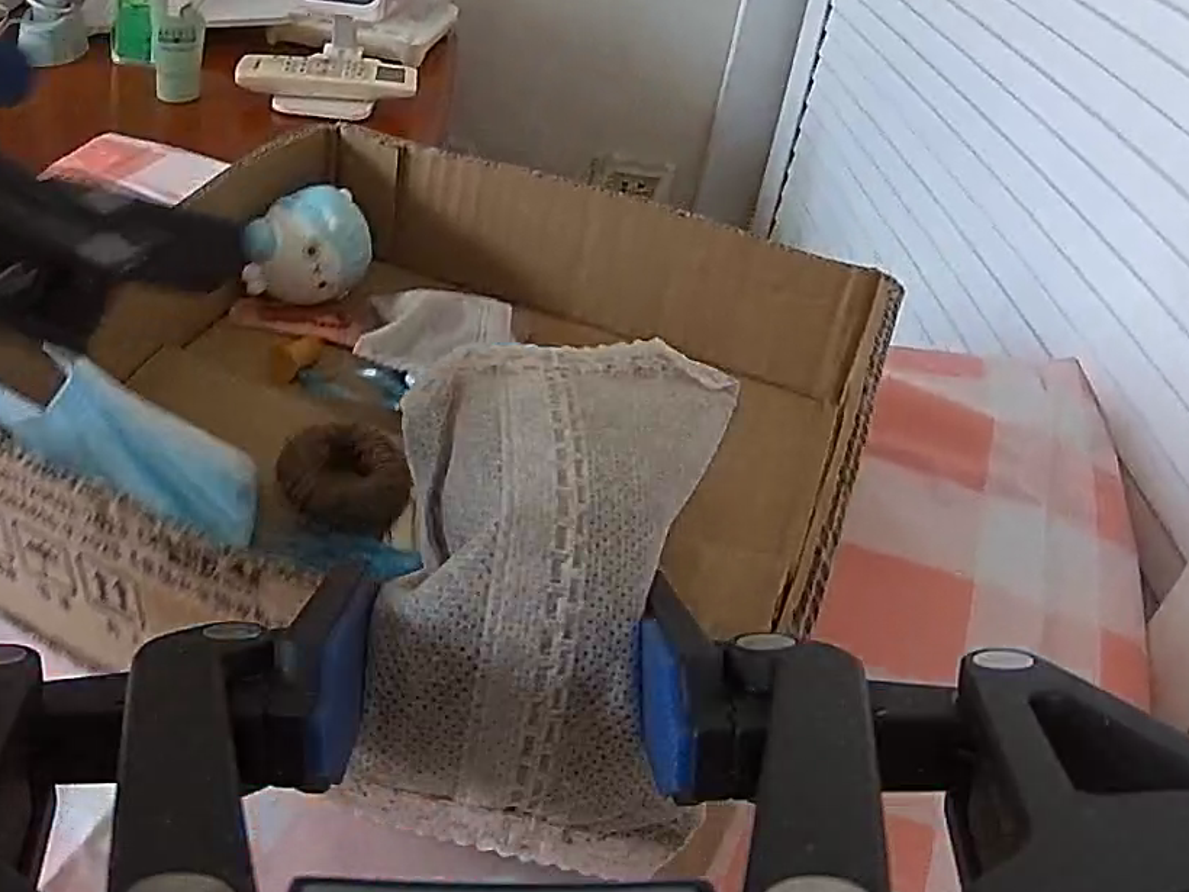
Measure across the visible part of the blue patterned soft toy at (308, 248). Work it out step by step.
True size ≈ 4.6 cm
Opposite edges: (308, 187), (308, 303)
Size in pixels = 303 - 187 = 116 px
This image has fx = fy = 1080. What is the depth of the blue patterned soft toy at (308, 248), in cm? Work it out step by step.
Distance = focal length × true size / size in pixels = 1080 × 4.6 / 116 = 42.8 cm
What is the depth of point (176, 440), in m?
0.296
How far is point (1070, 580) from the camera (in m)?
0.367
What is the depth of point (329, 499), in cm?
32.8
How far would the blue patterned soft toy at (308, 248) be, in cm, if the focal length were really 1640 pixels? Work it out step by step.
Distance = focal length × true size / size in pixels = 1640 × 4.6 / 116 = 65.0 cm
